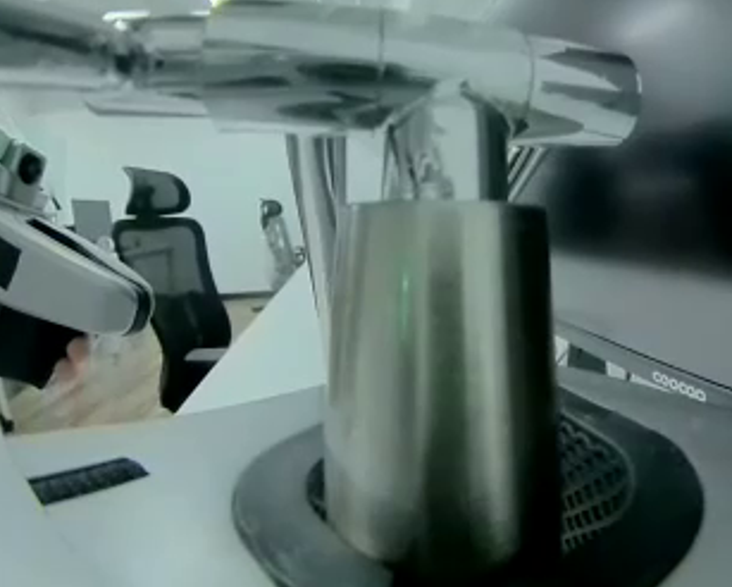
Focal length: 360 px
what depth is the surface at (265, 172) at
Answer in a sentence.
The camera sees the surface at (265, 172) at a depth of 3.74 meters.
If I drew a straight line from the surface at (234, 237) to the surface at (292, 261), how long would it be? Answer in a sentence.
Taking depth into account, the surface at (234, 237) and the surface at (292, 261) are 1.15 meters apart.
How far into the scene is the surface at (292, 261), counting from the camera? Answer in a sentence.
Looking through the camera, the surface at (292, 261) is about 3.06 meters away.
How far is the surface at (232, 149) located from the surface at (265, 172)? Answer in a sentence.
The 3D distance between the surface at (232, 149) and the surface at (265, 172) comes to 0.46 meters.
From the viewpoint of this shot, is the surface at (616, 5) under 0.08 meters away? (yes/no)
no
camera to the surface at (706, 192) distance pls
Answer in a sentence.
The distance from the camera to the surface at (706, 192) is 0.12 meters.
